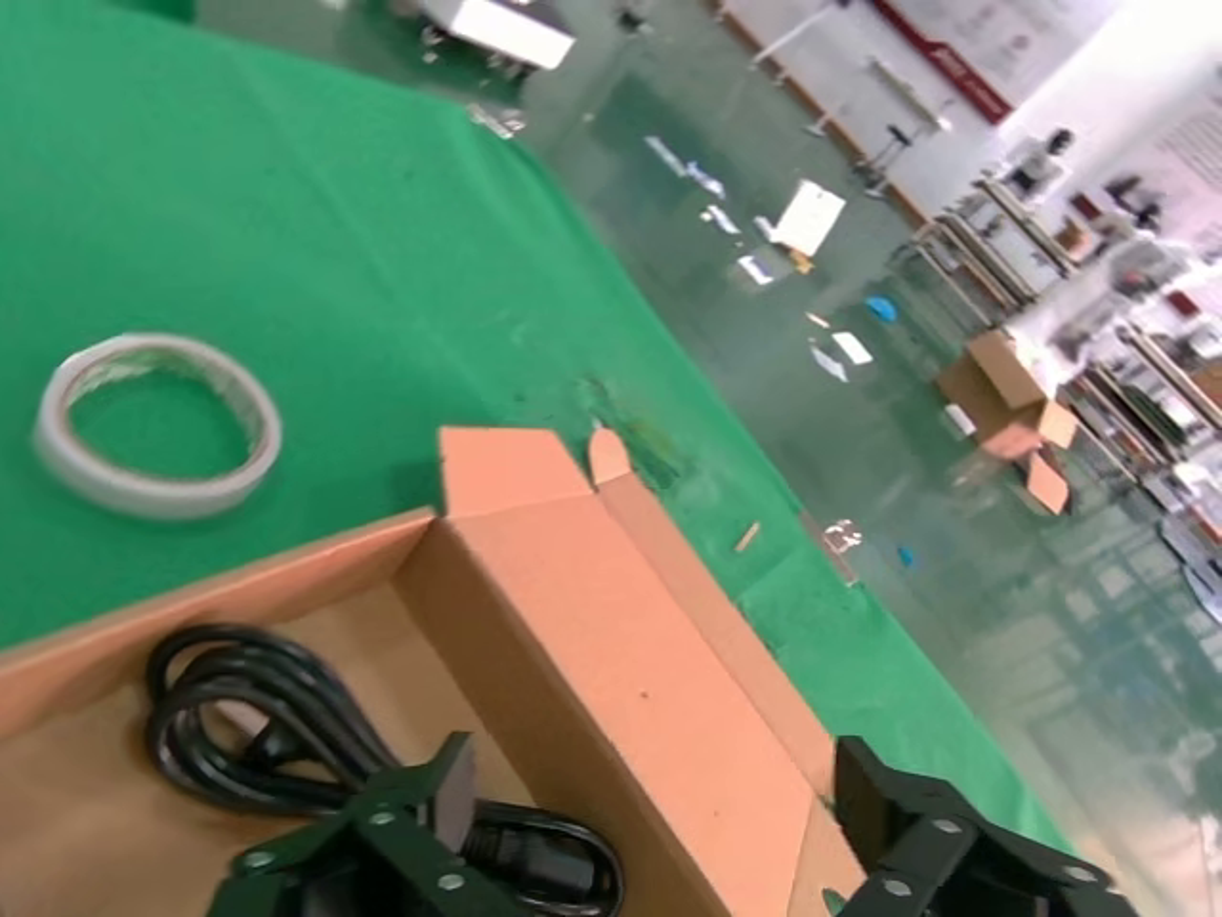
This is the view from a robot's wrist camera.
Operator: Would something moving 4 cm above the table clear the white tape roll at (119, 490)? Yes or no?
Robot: yes
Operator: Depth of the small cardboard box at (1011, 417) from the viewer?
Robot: 357.2 cm
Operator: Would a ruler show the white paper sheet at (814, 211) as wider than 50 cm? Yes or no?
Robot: no
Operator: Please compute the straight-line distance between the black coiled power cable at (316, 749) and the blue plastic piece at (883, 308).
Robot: 451.7 cm
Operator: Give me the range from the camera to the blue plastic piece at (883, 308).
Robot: 433.4 cm
